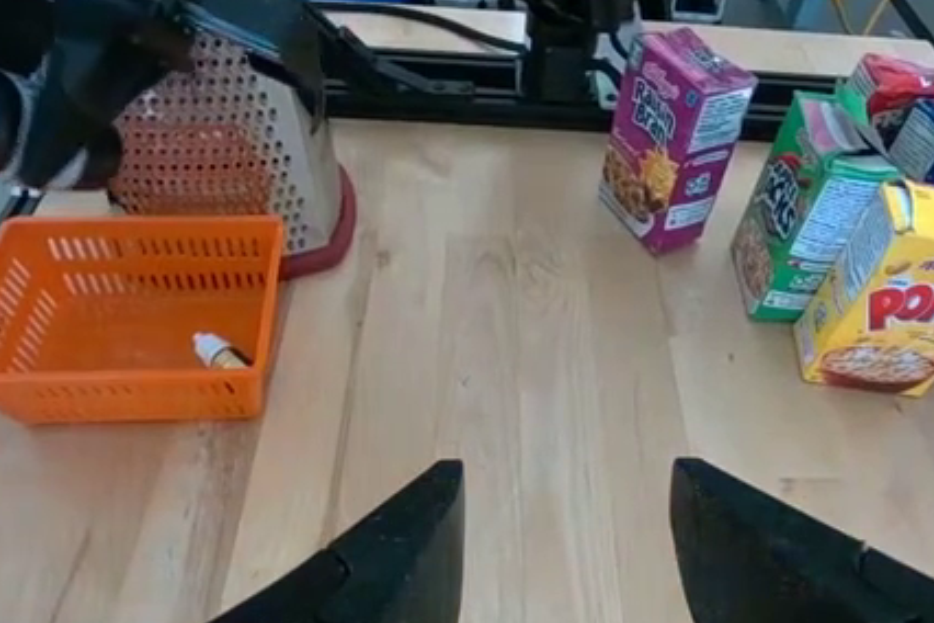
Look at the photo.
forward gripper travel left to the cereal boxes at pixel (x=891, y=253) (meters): 0.241
